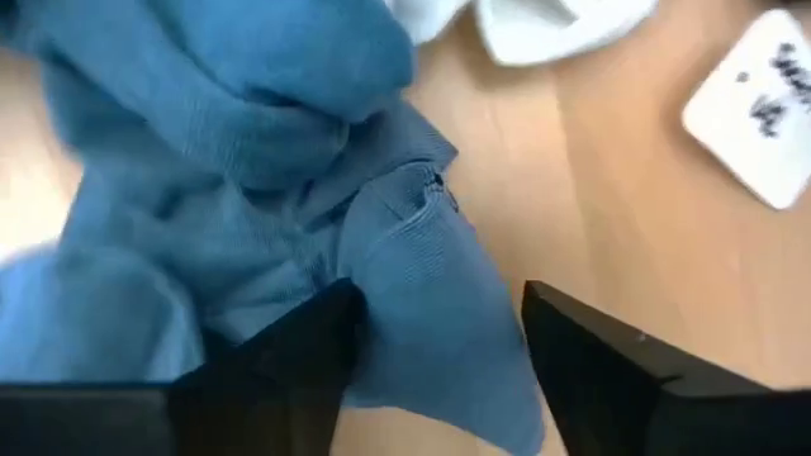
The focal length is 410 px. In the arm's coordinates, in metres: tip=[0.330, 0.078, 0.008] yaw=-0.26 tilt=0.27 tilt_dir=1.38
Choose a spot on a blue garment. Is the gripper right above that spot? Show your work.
Blue garment: at (418, 298)
Where the gripper would land: (447, 299)
Error right in the image ≈ -0.007 m
Error up in the image ≈ 0.004 m
Image right, in the arm's axes = (cos(yaw), sin(yaw)) = (cos(-0.26), sin(-0.26)) = (0.966, -0.257)
Image up, in the arm's axes = (-sin(yaw), cos(yaw)) = (0.257, 0.966)
Move = error right × image right + error up × image up = -0.007 × (0.966, -0.257) + 0.004 × (0.257, 0.966) = (-0.006, 0.006) m
Goal = tip + move = (0.330, 0.078) + (-0.006, 0.006) = (0.324, 0.084) m
Length of the move = √((-0.006)² + 0.006²) = 0.008 m
Lined up (within 0.02 m)? 0.008 < 0.02, so yes
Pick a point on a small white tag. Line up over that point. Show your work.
Small white tag: at (759, 108)
Where the gripper would land: (447, 299)
Error right in the image ≈ 0.092 m
Error up in the image ≈ 0.052 m
Image right, in the arm's axes = (cos(yaw), sin(yaw)) = (cos(-0.26), sin(-0.26)) = (0.966, -0.257)
Image up, in the arm's axes = (-sin(yaw), cos(yaw)) = (0.257, 0.966)
Move = error right × image right + error up × image up = 0.092 × (0.966, -0.257) + 0.052 × (0.257, 0.966) = (0.102, 0.027) m
Goal = tip + move = (0.330, 0.078) + (0.102, 0.027) = (0.432, 0.105) m
Length of the move = √(0.102² + 0.027²) = 0.106 m
Already lined up (within 0.02 m)? 0.106 ≥ 0.02, so no
